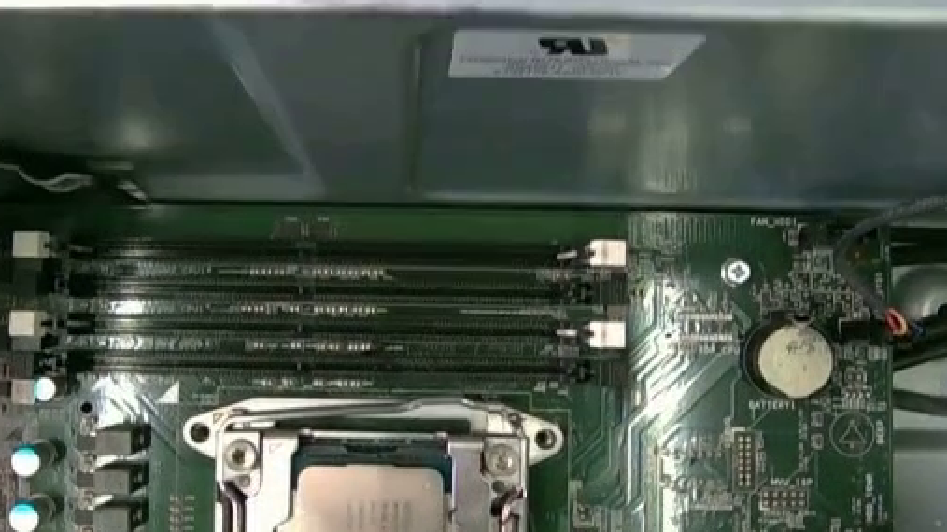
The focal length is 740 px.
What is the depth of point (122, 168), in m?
0.181
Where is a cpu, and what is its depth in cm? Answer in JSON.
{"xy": [352, 527], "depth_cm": 19.3}
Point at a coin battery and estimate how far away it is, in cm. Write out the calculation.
Pixel: (785, 355)
Edges: (744, 342), (832, 374)
Apparent size = √((832 − 744)² + (374 − 342)²) = 94 px
Actual size ≈ 2.4 cm
Depth = focal length × actual size / apparent size = 740 × 2.4 / 94 = 18.9 cm
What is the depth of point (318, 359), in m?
0.201
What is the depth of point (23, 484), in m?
0.202
